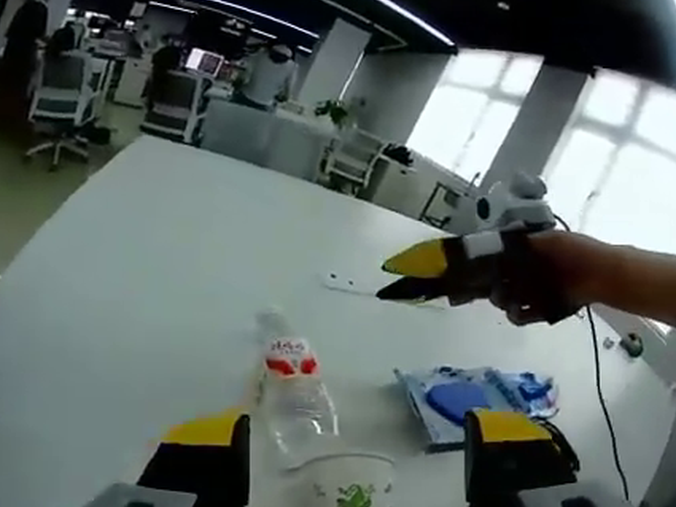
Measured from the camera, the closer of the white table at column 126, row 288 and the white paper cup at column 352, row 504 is the white paper cup.
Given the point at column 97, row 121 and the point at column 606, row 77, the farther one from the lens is the point at column 97, row 121.
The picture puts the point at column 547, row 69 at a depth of two hundred sixty-two centimetres.
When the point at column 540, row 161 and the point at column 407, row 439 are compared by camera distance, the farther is the point at column 540, row 161.
